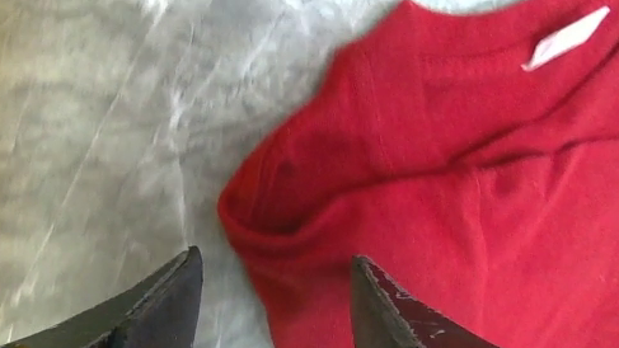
closest to end effector among the white neck label and the red t-shirt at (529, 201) - The red t-shirt
